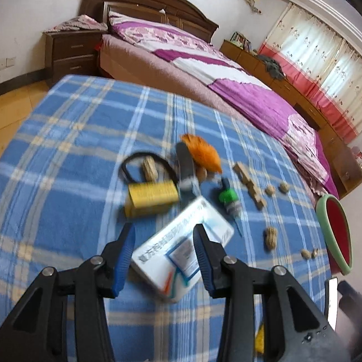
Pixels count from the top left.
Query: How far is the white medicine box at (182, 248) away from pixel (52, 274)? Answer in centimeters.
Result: 9.3
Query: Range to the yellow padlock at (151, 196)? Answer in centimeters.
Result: 13.2
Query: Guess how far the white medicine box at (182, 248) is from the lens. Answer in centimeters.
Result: 12.4
